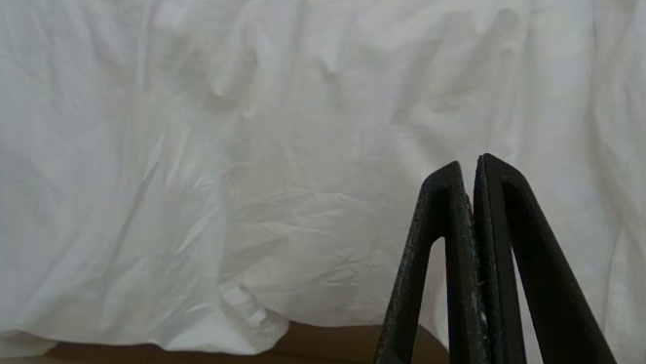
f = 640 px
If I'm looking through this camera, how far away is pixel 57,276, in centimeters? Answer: 63.0 centimeters, roughly.
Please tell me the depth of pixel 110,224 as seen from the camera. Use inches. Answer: 23.9 inches from the camera.
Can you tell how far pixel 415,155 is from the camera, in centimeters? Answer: Depth: 48.7 centimeters.
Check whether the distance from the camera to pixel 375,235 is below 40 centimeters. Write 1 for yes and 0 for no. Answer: 0
